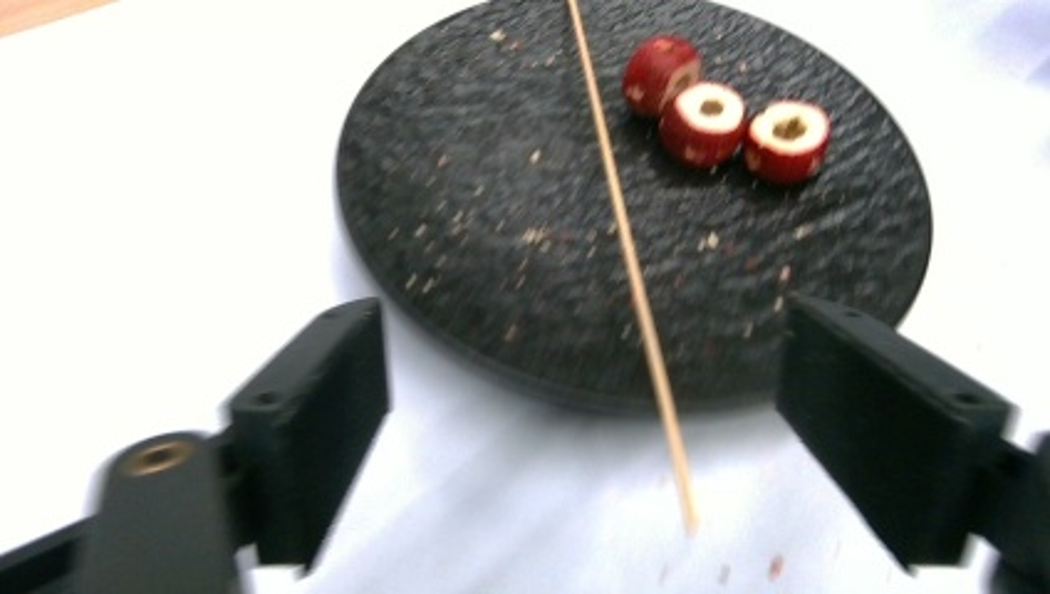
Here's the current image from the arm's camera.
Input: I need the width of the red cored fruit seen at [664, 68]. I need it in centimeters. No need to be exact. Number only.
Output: 3
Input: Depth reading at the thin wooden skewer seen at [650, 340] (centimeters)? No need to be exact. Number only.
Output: 16
